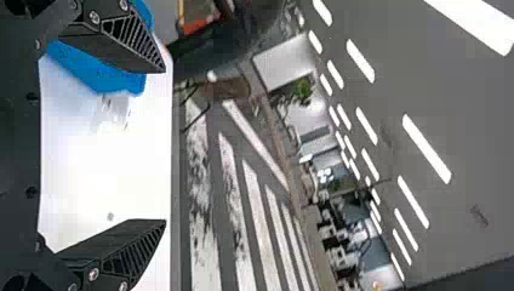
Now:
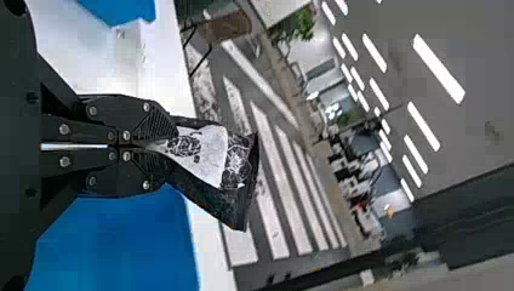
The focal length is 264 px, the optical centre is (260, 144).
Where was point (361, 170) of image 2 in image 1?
[350, 240]
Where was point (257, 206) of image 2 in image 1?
[235, 274]
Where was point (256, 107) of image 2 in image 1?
[247, 165]
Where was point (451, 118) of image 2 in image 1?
[440, 197]
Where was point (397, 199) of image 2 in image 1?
[386, 276]
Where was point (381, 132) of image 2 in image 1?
[371, 202]
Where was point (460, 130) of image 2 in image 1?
[449, 210]
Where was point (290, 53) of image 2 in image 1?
[287, 117]
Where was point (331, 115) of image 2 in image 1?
[322, 179]
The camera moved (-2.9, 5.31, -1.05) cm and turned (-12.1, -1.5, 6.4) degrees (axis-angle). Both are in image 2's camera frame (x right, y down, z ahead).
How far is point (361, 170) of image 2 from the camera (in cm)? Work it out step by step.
In image 1: (350, 240)
Lens distortion: small
With the camera's turn undone = (350, 240) rotated by (12.1, 1.5, -6.4) degrees = (360, 171)
Parallax in x = 360 - 361 = -1 px, too small to triangulate
Depth by eye ~ 656.9 cm
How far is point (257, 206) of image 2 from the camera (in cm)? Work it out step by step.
In image 1: (235, 274)
Lens distortion: small
With the camera's turn undone = (235, 274) rotated by (12.1, 1.5, -6.4) degrees = (254, 212)
Parallax in y = 212 - 206 = 6 px, too small to triangulate
Depth by eye ~ 252.0 cm
